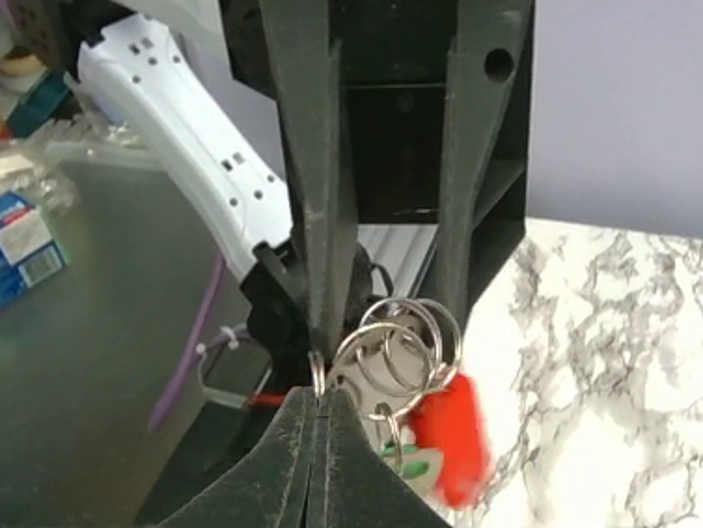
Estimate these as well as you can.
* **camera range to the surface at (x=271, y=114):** 827 mm
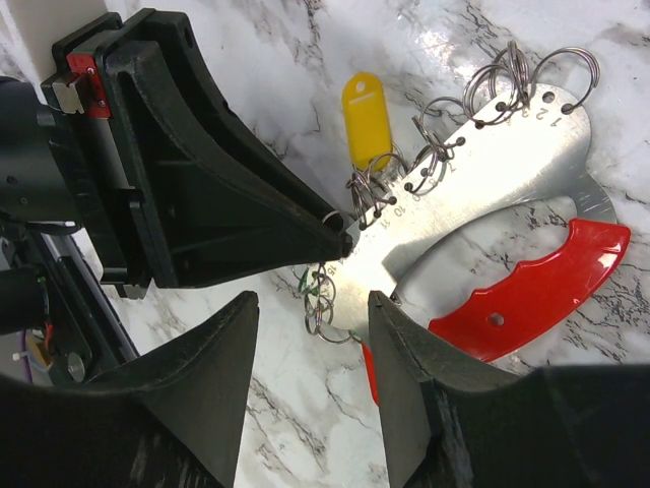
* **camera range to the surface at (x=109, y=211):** 146 mm
